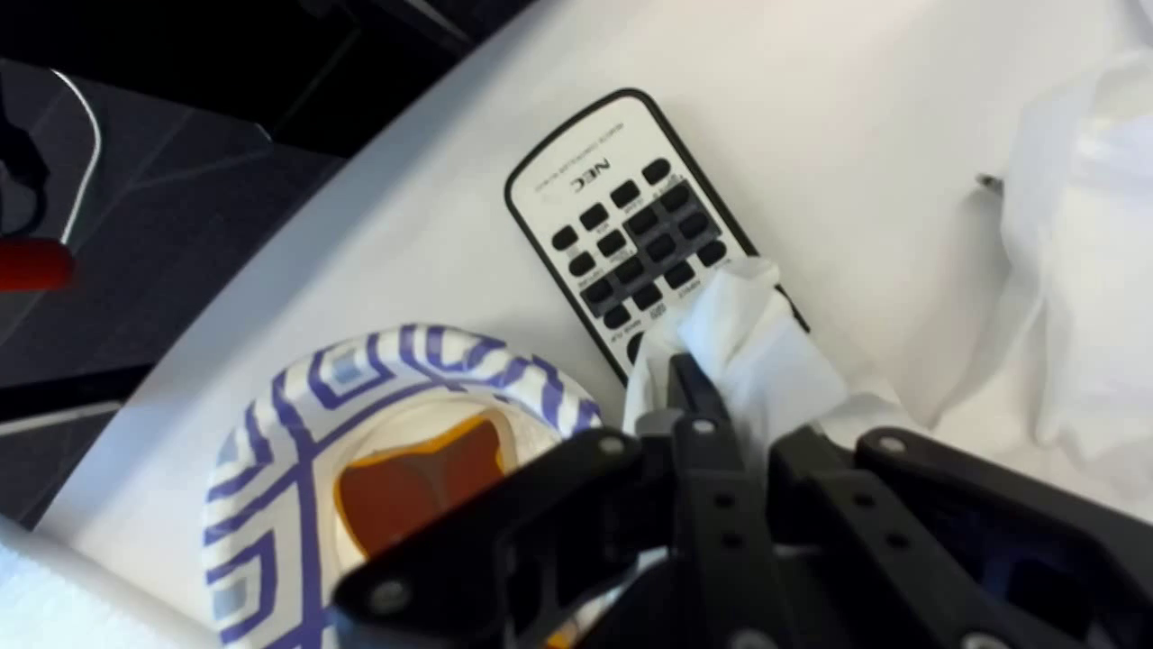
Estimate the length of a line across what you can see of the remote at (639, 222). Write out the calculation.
Real size ≈ 5.2 cm
Endpoints: (554, 281), (706, 177)
Size in pixels = √((706 - 554)² + (281 - 177)²) = 184 px
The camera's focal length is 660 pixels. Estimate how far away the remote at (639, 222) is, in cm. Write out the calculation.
Distance from the camera = focal length × real size / size in pixels = 660 × 5.2 / 184 = 18.7 cm
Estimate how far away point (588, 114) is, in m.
0.20
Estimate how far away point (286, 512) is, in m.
0.21
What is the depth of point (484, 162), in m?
0.21
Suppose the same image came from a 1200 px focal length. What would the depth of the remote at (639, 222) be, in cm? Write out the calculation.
Distance from the camera = focal length × real size / size in pixels = 1200 × 5.2 / 184 = 33.9 cm
